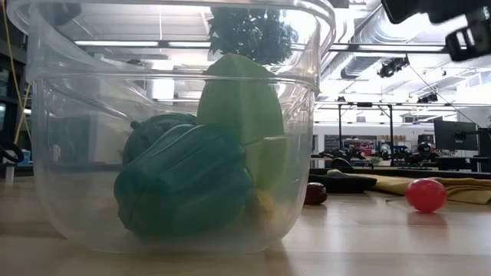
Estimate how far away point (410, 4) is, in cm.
30.2
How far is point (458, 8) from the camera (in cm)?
25.1
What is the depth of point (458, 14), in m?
0.254
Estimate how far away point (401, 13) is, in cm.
31.1
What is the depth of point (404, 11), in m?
0.308
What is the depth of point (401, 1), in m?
0.304
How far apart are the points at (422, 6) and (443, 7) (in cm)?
1.6
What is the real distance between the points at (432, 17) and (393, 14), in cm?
5.5
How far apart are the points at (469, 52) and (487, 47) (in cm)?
1.9
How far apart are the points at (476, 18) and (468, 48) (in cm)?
4.2
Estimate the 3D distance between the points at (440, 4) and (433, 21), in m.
0.071
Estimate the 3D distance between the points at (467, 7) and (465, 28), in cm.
4.3
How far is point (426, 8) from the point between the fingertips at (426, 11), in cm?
0.4
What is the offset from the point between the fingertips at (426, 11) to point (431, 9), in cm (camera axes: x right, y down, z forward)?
0.2, 0.0, -0.4
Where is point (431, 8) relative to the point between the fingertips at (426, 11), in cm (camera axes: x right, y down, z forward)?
0.1, -0.1, -0.5
